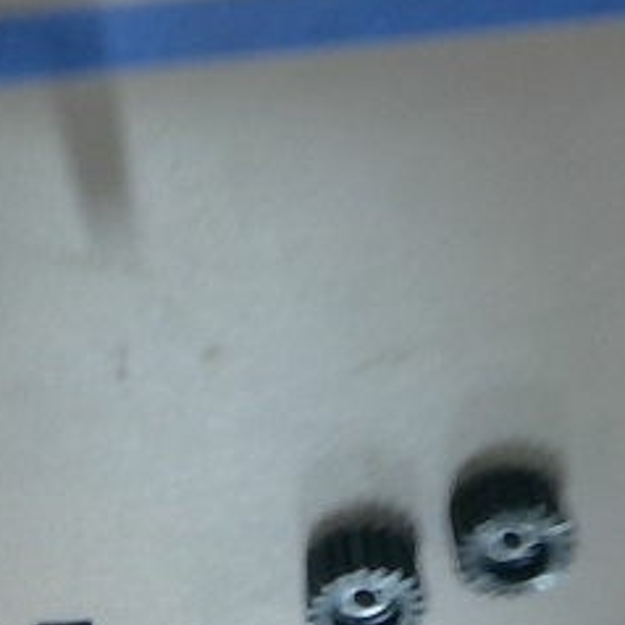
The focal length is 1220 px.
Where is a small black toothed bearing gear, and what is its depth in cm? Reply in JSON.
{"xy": [363, 568], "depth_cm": 21.2}
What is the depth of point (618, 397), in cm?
21.0
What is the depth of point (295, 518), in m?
0.215
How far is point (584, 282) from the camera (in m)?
0.197
